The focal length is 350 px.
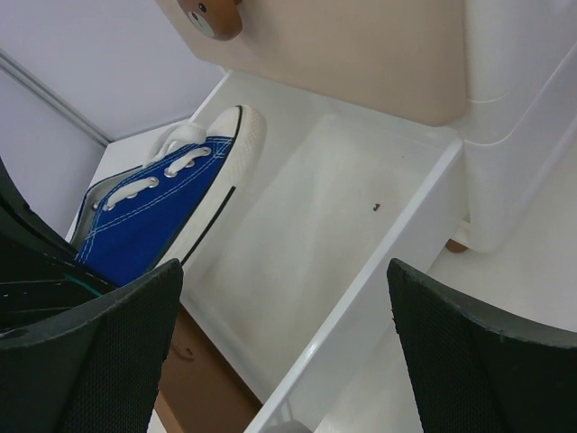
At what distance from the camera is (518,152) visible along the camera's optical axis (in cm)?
25.1

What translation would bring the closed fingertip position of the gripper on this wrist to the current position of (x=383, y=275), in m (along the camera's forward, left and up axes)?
(0.101, -0.071, -0.020)

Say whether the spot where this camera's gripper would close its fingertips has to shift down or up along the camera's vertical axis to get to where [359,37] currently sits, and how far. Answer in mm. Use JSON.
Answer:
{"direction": "up", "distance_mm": 117}

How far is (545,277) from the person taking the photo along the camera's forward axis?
0.393m

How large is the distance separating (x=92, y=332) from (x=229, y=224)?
17.13 inches

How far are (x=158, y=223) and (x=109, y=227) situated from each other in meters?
0.031

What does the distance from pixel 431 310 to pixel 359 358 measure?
23.5 cm

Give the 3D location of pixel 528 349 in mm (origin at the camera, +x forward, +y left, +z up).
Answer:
(60, -42, -23)

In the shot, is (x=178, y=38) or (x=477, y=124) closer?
(x=477, y=124)

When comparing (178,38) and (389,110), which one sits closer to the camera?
(389,110)

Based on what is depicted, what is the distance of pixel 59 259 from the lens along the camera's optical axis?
20.9 cm

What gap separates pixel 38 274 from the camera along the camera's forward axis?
8.07 inches

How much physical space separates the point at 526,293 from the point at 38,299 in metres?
0.460

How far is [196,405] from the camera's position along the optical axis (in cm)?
29.1

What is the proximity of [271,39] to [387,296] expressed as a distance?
8.38 inches

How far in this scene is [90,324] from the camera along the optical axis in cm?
8.3

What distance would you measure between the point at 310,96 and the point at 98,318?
471 millimetres

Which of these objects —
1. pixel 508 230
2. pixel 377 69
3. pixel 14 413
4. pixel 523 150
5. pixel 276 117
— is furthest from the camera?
pixel 276 117

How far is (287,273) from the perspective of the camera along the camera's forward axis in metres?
0.450

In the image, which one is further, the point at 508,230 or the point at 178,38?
the point at 178,38

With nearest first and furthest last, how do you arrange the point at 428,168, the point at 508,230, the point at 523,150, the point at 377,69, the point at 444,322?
1. the point at 444,322
2. the point at 377,69
3. the point at 523,150
4. the point at 508,230
5. the point at 428,168

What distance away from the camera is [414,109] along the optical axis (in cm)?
20.5

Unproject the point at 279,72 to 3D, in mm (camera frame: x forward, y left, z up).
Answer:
(277, 5, 114)

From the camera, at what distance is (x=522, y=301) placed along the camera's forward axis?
0.392 metres

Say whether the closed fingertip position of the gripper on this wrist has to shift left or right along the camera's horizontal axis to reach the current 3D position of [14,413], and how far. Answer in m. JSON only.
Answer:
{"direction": "left", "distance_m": 0.046}

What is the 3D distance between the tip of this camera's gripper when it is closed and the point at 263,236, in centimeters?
34.7

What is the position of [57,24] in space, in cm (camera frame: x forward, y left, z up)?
(75.0, 49.4, 41.5)
